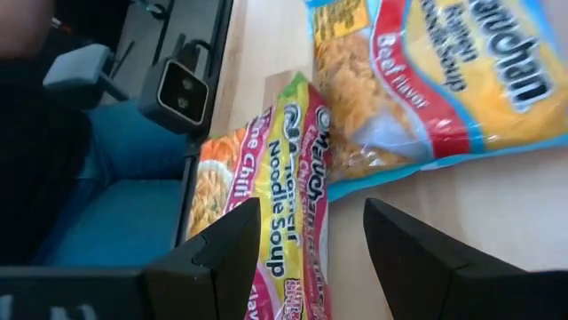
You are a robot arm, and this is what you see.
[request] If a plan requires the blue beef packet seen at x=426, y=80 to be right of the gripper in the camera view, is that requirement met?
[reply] Yes
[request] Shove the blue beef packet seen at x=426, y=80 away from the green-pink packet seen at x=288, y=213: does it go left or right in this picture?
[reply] Right
